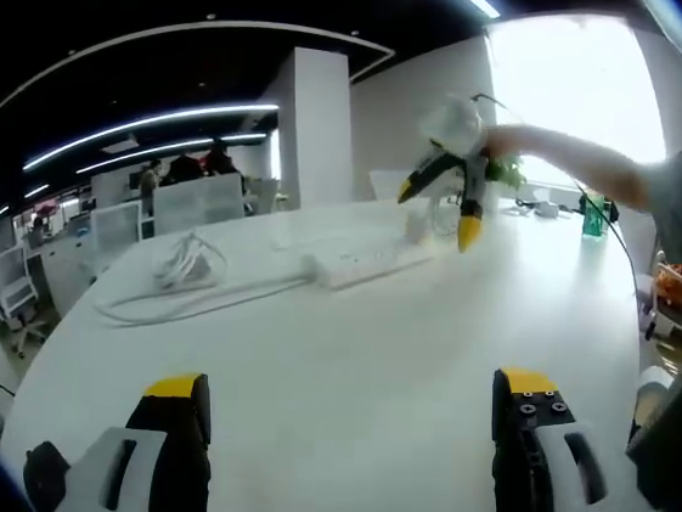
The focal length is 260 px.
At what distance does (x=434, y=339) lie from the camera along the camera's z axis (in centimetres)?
20.3

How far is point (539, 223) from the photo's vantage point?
665mm

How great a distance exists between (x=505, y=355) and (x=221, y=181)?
122.2 cm

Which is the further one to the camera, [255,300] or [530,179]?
[530,179]

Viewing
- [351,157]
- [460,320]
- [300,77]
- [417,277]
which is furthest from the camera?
[351,157]

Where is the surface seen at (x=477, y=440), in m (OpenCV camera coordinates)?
(0.078, 0.106, 0.104)

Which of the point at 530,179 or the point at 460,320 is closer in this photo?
the point at 460,320

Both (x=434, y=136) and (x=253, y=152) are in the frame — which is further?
(x=253, y=152)

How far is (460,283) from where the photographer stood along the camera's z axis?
300 mm

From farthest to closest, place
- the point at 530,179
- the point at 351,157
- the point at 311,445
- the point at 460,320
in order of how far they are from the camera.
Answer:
1. the point at 351,157
2. the point at 530,179
3. the point at 460,320
4. the point at 311,445

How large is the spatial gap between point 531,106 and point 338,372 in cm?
249.2

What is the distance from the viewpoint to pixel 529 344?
17.2 centimetres

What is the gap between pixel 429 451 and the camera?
0.342 ft

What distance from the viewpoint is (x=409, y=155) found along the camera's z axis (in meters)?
2.724

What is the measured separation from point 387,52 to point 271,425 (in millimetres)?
3355

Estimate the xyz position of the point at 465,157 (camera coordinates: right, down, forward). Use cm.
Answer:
(17.5, -13.9, 31.5)

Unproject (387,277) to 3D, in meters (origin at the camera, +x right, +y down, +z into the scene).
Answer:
(0.060, 0.029, 0.332)

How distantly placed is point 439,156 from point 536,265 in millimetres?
243

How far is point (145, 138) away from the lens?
3259 millimetres

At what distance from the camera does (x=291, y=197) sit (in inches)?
115.70

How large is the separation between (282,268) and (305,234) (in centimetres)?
19.8

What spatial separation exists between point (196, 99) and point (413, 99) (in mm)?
3104

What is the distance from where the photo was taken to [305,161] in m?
2.683
